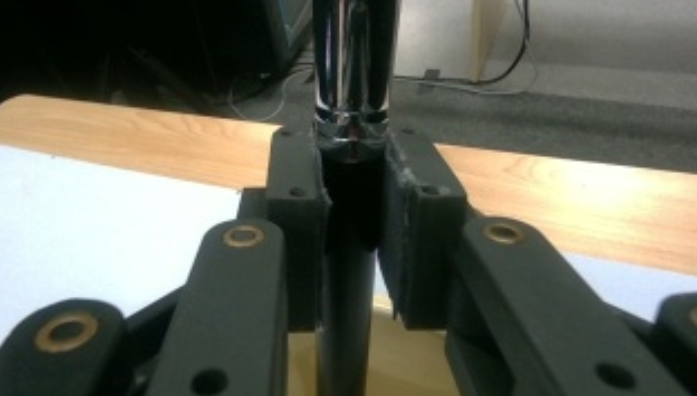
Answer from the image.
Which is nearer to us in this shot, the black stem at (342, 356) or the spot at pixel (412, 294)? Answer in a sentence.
Depth-wise, of the black stem at (342, 356) and the spot at pixel (412, 294), the nearer is the spot at pixel (412, 294).
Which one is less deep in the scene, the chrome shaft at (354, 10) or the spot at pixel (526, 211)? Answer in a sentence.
Comparing how far the chrome shaft at (354, 10) and the spot at pixel (526, 211) are from the camera, the nearer is the chrome shaft at (354, 10).
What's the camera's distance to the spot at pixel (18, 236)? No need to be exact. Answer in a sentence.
From the viewpoint of this photo, the spot at pixel (18, 236) is 35 centimetres away.
